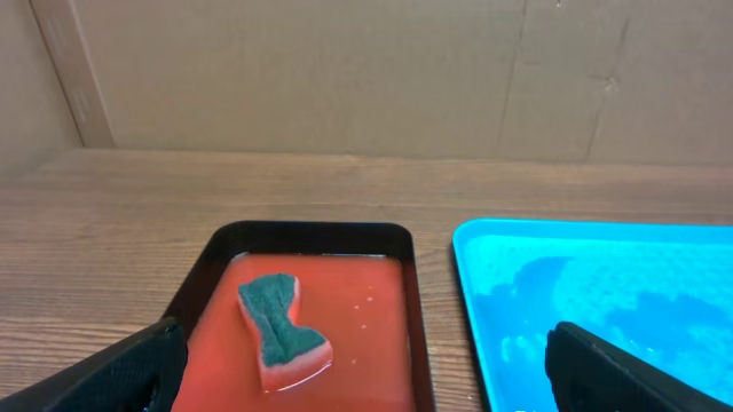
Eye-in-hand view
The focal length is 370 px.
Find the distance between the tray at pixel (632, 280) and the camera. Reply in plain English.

Around 35.5 cm.

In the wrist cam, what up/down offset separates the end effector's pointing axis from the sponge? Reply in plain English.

Roughly 12.8 cm down.

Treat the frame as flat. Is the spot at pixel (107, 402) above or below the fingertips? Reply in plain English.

In the frame, the spot at pixel (107, 402) is below the fingertips.

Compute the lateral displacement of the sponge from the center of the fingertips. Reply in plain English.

Around 5.1 cm left.

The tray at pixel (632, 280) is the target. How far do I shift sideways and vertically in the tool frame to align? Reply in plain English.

Go 25.4 cm right and 14.8 cm down.

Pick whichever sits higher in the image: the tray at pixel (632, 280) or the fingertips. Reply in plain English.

In the image, the tray at pixel (632, 280) appears higher than the fingertips.

